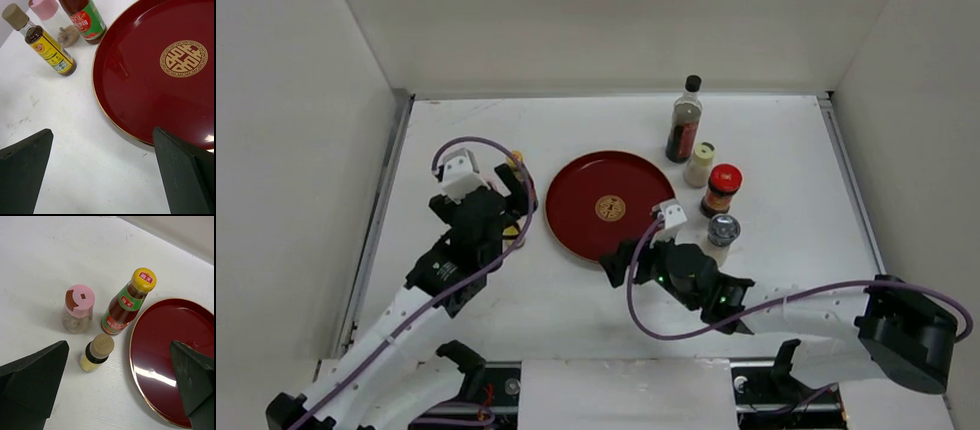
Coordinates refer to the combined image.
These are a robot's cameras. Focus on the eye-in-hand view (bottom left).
Robot, how far forward along the gripper's pointing direction is the pink-capped jar at (78, 308) from your fingertips? Use centimetres. Tell me briefly. -> 11.2 centimetres forward.
left/right distance from the fingertips to the pink-capped jar at (78, 308)
Use centimetres. Tell me briefly. -> About 6.6 centimetres to the left, I think.
Is the orange-capped brown bottle at (128, 303) left or right of the robot hand? Tell me briefly. -> Right!
Q: lateral offset of the small yellow bottle at (96, 352) from the end effector's fingertips. Use centimetres. Tell me briefly. -> 3.1 centimetres to the left, approximately.
After a 7.4 centimetres push forward along its pointing axis, is the end effector still shy of the small yellow bottle at (96, 352)? Write 1 for yes and 0 for no. -> 0
How far in front of the tool tip does the orange-capped brown bottle at (128, 303) sit along the approach axis, ignoring sideways offset? Use centimetres. Tell me briefly. -> 11.0 centimetres or so.
